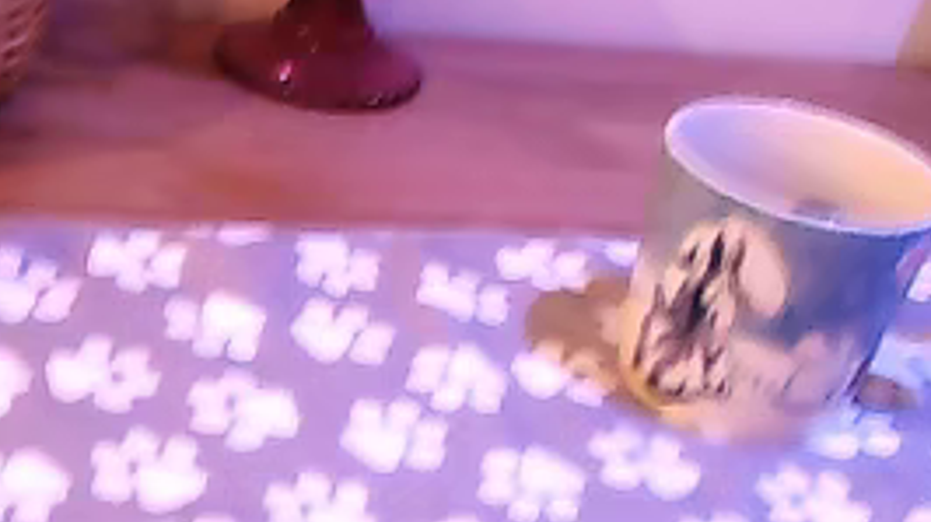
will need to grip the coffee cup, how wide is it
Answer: 0.074 metres
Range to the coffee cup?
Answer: 0.441 metres
